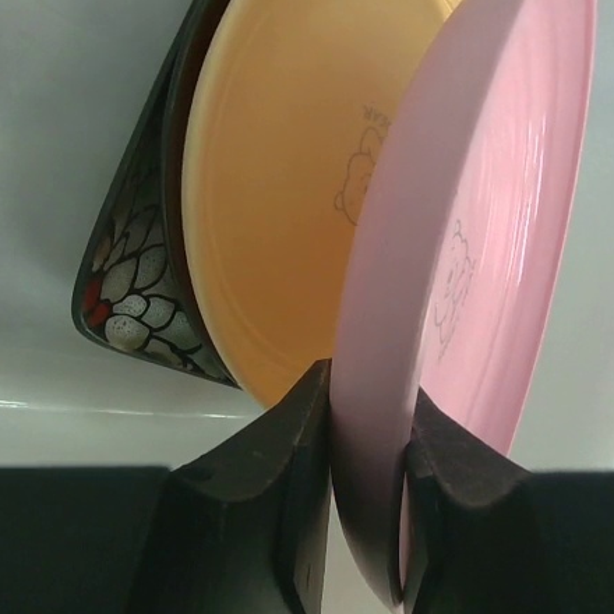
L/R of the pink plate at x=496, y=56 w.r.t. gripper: right
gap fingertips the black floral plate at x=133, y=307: 3.1 inches
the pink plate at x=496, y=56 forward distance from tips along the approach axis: 0.5 inches
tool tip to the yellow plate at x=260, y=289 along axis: 1.3 inches
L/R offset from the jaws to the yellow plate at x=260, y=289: left: 1.3 inches
